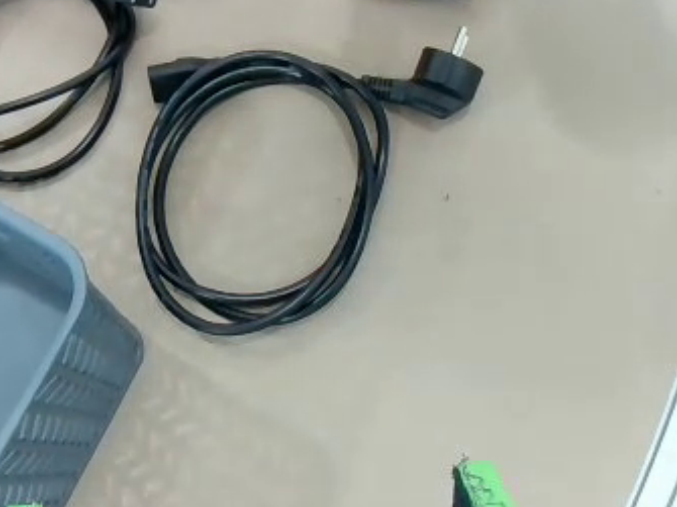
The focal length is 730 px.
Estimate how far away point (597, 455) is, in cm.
35.2
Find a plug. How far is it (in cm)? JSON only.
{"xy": [443, 83], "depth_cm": 38.5}
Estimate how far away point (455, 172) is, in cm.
40.0
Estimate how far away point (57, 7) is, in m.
0.465
